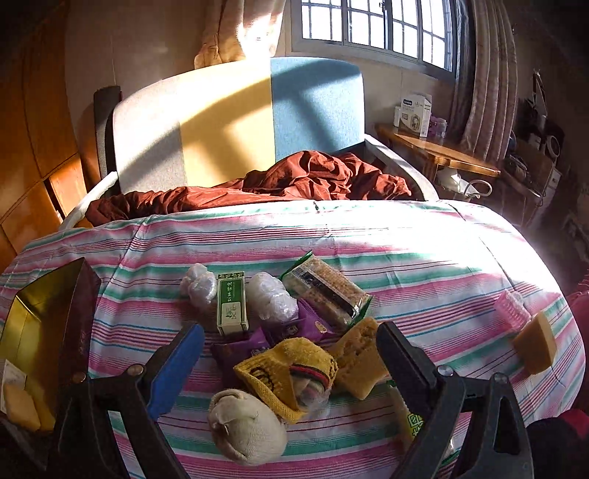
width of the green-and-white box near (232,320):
3.0 centimeters
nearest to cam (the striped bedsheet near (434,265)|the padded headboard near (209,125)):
the striped bedsheet
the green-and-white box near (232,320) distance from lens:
21.4 centimeters
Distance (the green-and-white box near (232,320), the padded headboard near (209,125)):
82.6 centimeters
